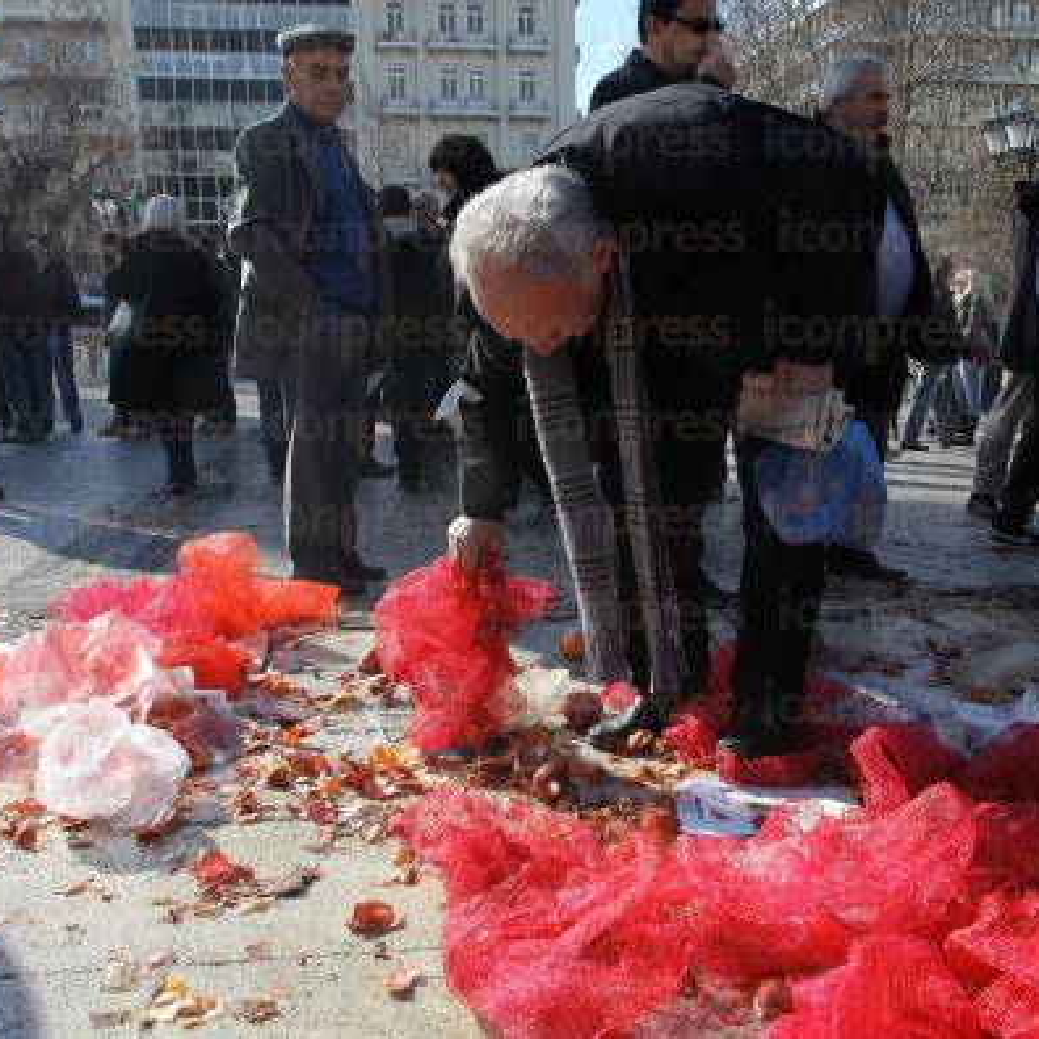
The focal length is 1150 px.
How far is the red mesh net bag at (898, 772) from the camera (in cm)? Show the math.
Edge pixels: (861, 802), (960, 757)
True span ~ 25.8 cm
Span in the image = sqrt((960 - 861)**2 + (802 - 757)**2) = 109 px
Distance = focal length * true span / span in the image = 1150 * 25.8 / 109 = 272.2 cm
